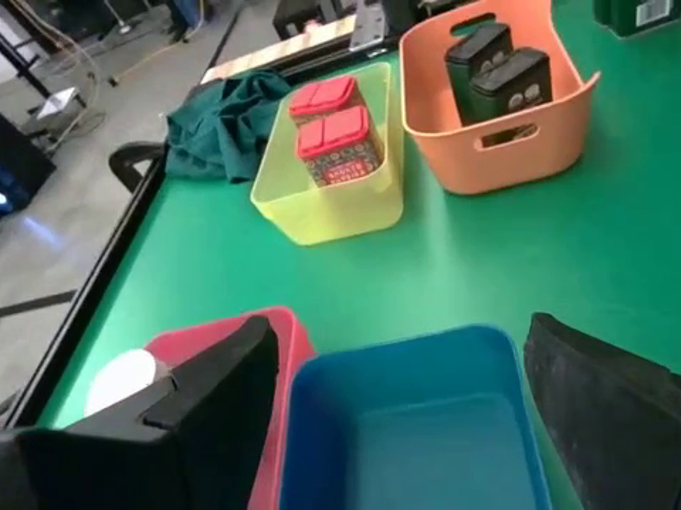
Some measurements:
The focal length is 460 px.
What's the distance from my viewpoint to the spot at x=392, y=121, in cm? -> 42.3
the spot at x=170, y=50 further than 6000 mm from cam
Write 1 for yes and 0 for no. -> 0
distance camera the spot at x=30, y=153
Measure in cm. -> 323.1
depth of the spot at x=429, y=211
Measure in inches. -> 15.9
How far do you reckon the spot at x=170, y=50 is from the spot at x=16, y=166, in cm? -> 173.2
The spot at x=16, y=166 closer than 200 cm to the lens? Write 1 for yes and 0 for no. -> 0
